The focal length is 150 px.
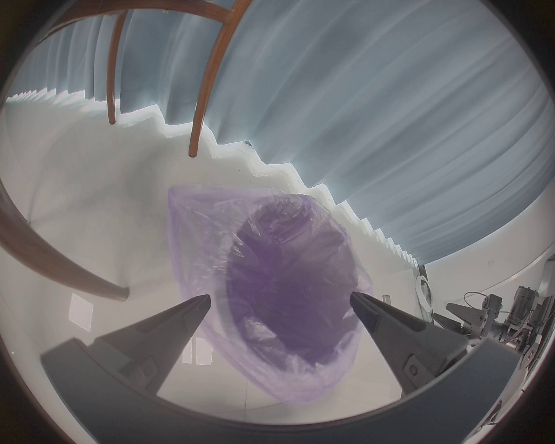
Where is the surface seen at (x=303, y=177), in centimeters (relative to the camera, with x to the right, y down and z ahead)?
(11.2, -19.2, 62.4)

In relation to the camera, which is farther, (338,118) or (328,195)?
(328,195)

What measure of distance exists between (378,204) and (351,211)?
178mm

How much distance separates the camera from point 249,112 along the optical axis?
0.417 m

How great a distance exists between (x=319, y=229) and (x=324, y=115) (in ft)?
1.356

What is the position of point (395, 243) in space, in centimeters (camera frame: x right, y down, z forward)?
(98.6, 17.8, 105.5)

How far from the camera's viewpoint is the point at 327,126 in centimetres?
47.2

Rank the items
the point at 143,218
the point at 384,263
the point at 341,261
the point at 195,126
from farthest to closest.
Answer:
the point at 384,263 > the point at 195,126 > the point at 143,218 > the point at 341,261

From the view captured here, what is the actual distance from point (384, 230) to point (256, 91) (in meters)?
1.104

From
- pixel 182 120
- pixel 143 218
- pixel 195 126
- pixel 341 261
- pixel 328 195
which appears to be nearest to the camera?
pixel 341 261

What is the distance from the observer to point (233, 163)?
52.0 centimetres

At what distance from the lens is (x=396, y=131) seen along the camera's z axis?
428mm

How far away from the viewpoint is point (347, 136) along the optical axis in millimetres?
442

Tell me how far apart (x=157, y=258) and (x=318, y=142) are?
2.054ft

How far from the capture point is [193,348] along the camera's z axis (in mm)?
225

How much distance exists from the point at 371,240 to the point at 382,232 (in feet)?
0.789

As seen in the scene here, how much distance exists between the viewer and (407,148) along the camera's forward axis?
1.405ft

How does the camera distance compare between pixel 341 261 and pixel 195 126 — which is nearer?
pixel 341 261

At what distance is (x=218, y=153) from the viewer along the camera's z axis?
50.2cm

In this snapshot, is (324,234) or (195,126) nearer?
(324,234)

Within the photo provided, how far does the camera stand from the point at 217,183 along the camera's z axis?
1.458 feet

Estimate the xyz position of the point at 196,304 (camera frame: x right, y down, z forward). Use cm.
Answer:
(-4.4, 4.4, 6.8)

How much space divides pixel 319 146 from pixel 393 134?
31.2 cm
